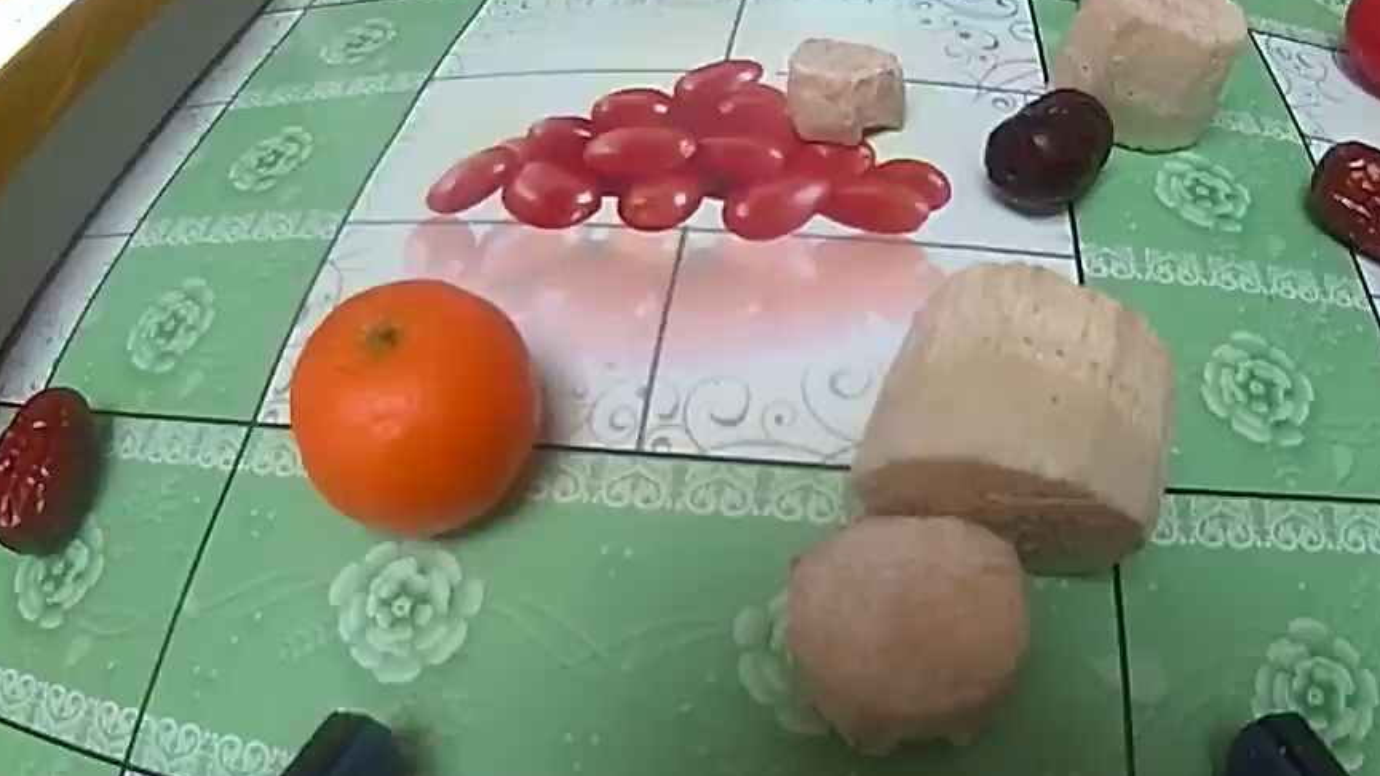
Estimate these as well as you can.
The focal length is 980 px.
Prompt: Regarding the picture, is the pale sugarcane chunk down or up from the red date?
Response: down

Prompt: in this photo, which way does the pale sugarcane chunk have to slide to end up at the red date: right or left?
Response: left

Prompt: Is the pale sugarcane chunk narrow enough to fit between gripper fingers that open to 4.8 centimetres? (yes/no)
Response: Yes.

